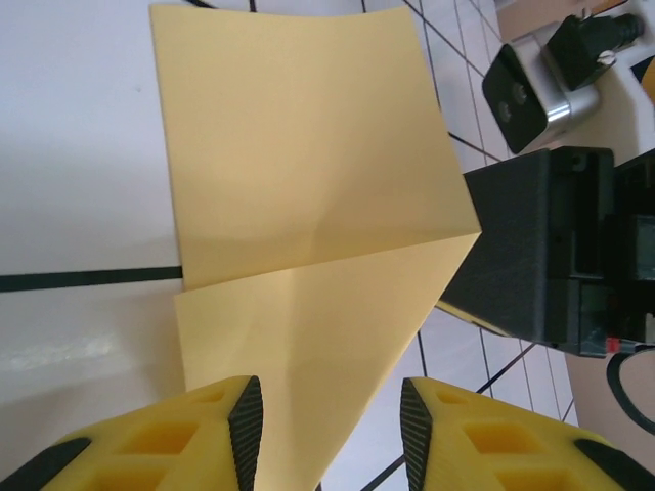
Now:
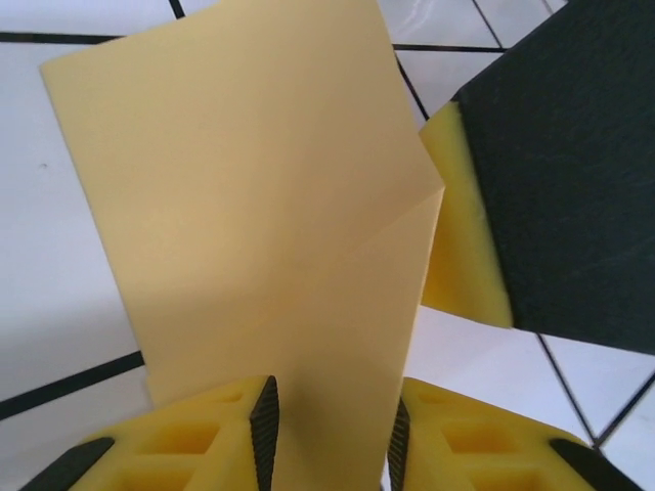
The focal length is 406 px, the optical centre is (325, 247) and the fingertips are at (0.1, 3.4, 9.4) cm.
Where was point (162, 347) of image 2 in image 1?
[196, 268]
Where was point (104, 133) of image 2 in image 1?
[189, 81]
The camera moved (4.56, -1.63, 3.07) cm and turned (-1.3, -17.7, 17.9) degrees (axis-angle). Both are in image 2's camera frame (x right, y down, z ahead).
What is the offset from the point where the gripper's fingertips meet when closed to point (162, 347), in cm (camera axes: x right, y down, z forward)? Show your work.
In image 1: (196, 268)
Lens distortion: small
Without the rotation = (196, 268) rotated by (1.3, 17.7, -17.9) degrees = (334, 276)
Disparity in x = 334 − 162 = 172 px
Pixels from centre = 334 − 325 = 9 px
Depth = (focal length × move right − pixels from centre × move ahead) ÷ disparity = (406 × 4.56 − 9 × 3.07) ÷ 172 = (1851.36 − 27.63) ÷ 172 = 1823.73 ÷ 172 = 10.6 cm
Right of the camera = (x − centre x) × depth ÷ focal length = (162 − 325) × 10.6 ÷ 406 = -4.3 cm
Down from the camera = (y − centre y) × depth ÷ focal length = (347 − 247) × 10.6 ÷ 406 = 2.6 cm
Offset = (right, down, depth) − fingertips = (-4.3, 2.6, 10.6) − (0.1, 3.4, 9.4) = (-4.4, -0.8, 1.2) cm
Between the fingers? maybe
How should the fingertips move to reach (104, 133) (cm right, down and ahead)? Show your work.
In image 1: (189, 81)
Lens distortion: small
Without the rotation = (189, 81) rotated by (1.3, 17.7, -17.9) degrees = (274, 110)
Disparity in x = 274 − 104 = 170 px
Pixels from centre = 274 − 325 = -51 px
Depth = (focal length × move right − pixels from centre × move ahead) ÷ disparity = (406 × 4.56 − (-51) × 3.07) ÷ 170 = (1851.36 − (-156.57)) ÷ 170 = 2007.93 ÷ 170 = 11.8 cm
Right of the camera = (x − centre x) × depth ÷ focal length = (104 − 325) × 11.8 ÷ 406 = -6.4 cm
Down from the camera = (y − centre y) × depth ÷ focal length = (133 − 247) × 11.8 ÷ 406 = -3.3 cm
Offset = (right, down, depth) − fingertips = (-6.4, -3.3, 11.8) − (0.1, 3.4, 9.4) = (-6.5, -6.7, 2.4) cm
Between the fingers? no
